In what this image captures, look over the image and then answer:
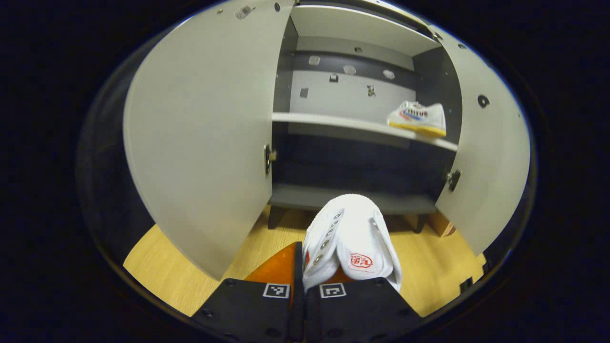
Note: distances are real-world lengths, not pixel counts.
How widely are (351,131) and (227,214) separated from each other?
1.577 ft

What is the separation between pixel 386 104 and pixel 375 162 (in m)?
0.269

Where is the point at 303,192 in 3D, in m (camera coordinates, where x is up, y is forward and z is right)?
(-0.049, 0.366, -0.001)

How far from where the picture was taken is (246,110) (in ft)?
0.569

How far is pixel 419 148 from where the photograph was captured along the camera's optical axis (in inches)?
17.03

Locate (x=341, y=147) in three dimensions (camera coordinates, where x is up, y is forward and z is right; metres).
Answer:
(0.110, 0.537, 0.135)

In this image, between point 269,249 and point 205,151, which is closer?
point 205,151

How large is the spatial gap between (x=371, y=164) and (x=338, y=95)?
0.322m

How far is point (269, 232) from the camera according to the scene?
37.2 cm

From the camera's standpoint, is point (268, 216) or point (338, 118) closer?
point (338, 118)

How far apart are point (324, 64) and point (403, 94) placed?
1.095 feet

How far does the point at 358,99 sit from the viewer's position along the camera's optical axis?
47.5cm

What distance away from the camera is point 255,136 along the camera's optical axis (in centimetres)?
21.5

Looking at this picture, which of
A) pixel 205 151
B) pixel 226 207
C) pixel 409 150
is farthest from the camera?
pixel 409 150

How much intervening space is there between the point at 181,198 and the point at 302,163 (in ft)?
1.542

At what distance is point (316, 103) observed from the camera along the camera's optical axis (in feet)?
1.643

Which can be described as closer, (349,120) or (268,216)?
(349,120)

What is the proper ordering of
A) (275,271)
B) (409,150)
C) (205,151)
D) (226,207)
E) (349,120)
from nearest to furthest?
1. (275,271)
2. (205,151)
3. (226,207)
4. (349,120)
5. (409,150)

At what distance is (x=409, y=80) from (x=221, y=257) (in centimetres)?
79.8

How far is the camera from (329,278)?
7.7cm

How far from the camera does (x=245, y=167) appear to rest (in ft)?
0.658

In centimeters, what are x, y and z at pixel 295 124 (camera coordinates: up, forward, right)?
(19.9, 50.2, -3.2)

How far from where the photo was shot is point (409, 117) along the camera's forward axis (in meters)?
0.267
